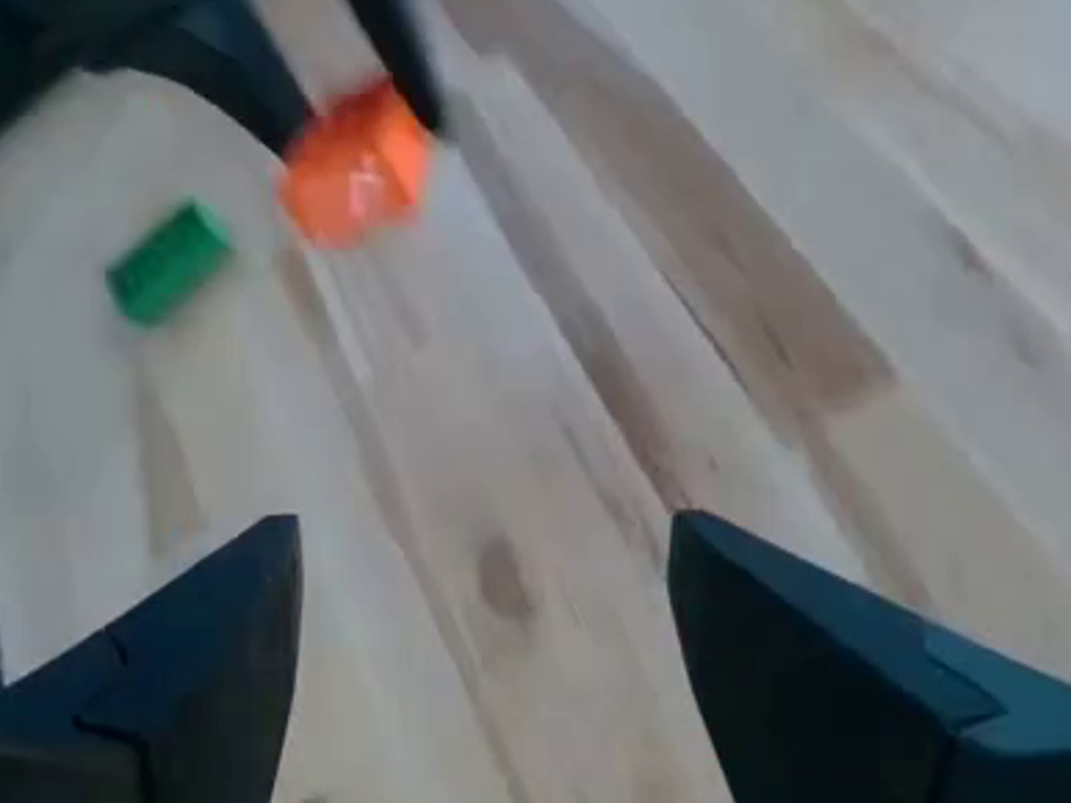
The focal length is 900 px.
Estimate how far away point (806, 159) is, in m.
0.33
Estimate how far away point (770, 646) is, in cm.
8.0
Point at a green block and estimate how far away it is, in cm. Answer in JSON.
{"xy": [181, 253], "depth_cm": 44.9}
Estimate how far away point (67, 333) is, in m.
0.50
